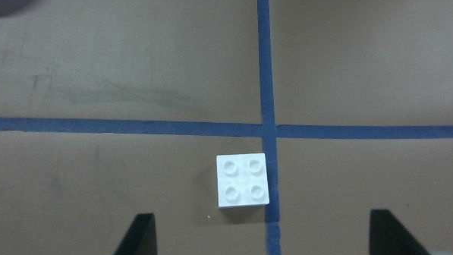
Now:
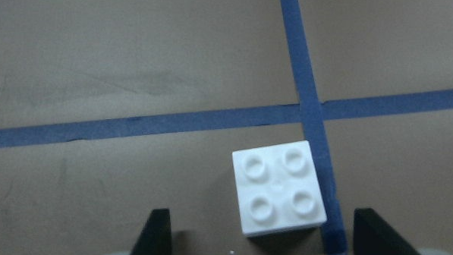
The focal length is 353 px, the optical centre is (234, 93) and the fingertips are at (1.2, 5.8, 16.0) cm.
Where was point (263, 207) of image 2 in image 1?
[233, 192]
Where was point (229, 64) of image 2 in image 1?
[217, 89]
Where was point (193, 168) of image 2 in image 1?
[188, 160]
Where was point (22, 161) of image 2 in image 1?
[66, 143]
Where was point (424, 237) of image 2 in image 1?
[326, 218]
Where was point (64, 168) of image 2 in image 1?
[97, 152]
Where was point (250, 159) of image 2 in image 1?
[228, 162]
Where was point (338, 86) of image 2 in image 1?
[289, 115]
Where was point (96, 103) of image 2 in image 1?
[121, 107]
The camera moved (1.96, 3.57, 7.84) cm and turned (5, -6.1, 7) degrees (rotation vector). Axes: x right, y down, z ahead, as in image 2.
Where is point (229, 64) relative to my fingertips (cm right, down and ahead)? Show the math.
Same point in image 1: (217, 89)
Lens distortion: small
Without the rotation = (217, 89) rotated by (-5, 6.1, -7) degrees = (256, 120)
Disparity in y = 120 - 64 = 56 px
Pixels from centre = 120 - 93 = 27 px
Depth = (focal length * move down - pixels from centre * move ahead) / disparity = (353 * 3.57 - 27 * 7.84) / 56 = (1260.21 - 211.68) / 56 = 1048.53 / 56 = 18.7 cm
Right of the camera = (x - centre x) * depth / focal length = (229 - 234) * 18.7 / 353 = -0.3 cm
Down from the camera = (y - centre y) * depth / focal length = (64 - 93) * 18.7 / 353 = -1.5 cm
From the fingertips = (right, down, depth) - fingertips = (-0.3, -1.5, 18.7) - (1.2, 5.8, 16.0) = (-1.5, -7.3, 2.7) cm
If I closed now, would that point be between the fingertips? no
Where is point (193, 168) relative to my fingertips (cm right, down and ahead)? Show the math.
Same point in image 1: (188, 160)
Lens distortion: small
Without the rotation = (188, 160) rotated by (-5, 6.1, -7) degrees = (236, 195)
Disparity in x = 236 - 193 = 43 px
Pixels from centre = 236 - 234 = 2 px
Depth = (focal length * move right - pixels from centre * move ahead) / disparity = (353 * 1.96 - 2 * 7.84) / 43 = (691.88 - 15.68) / 43 = 676.2 / 43 = 15.7 cm
Right of the camera = (x - centre x) * depth / focal length = (193 - 234) * 15.7 / 353 = -1.8 cm
Down from the camera = (y - centre y) * depth / focal length = (168 - 93) * 15.7 / 353 = 3.3 cm
From the fingertips = (right, down, depth) - fingertips = (-1.8, 3.3, 15.7) - (1.2, 5.8, 16.0) = (-3.0, -2.5, -0.3) cm
If I closed now, would that point be between the fingertips? no
